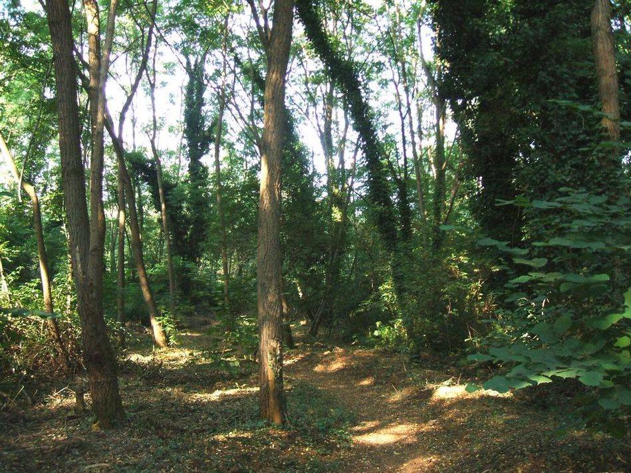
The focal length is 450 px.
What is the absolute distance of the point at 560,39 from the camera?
8613mm

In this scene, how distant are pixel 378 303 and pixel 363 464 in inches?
310

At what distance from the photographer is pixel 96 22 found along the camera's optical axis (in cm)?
693

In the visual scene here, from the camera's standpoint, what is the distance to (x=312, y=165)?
18109mm

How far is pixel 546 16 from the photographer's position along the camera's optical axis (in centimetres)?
872

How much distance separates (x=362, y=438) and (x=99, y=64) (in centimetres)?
701

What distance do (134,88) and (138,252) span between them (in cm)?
472

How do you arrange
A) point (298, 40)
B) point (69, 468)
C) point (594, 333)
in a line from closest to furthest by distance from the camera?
point (594, 333), point (69, 468), point (298, 40)

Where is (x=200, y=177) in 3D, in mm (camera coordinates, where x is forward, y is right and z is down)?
(24302, -6161, -3188)

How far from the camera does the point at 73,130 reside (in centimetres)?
616

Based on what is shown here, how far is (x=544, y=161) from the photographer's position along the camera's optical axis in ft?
27.6

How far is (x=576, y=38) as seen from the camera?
8629 mm

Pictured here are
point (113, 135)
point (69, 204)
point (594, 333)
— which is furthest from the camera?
point (113, 135)

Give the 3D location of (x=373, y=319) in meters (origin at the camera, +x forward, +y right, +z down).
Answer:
(16.11, 2.06, 2.94)

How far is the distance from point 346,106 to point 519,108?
779 cm

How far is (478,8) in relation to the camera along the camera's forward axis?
1111 cm

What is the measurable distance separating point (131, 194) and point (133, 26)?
27.9 feet

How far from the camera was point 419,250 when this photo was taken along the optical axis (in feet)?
37.9

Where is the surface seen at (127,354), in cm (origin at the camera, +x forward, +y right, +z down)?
(1129, -467, 294)

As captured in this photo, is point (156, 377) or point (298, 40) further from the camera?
point (298, 40)

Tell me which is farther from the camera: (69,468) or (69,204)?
(69,204)

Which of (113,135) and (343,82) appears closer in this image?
(113,135)

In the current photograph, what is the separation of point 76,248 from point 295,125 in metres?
15.0
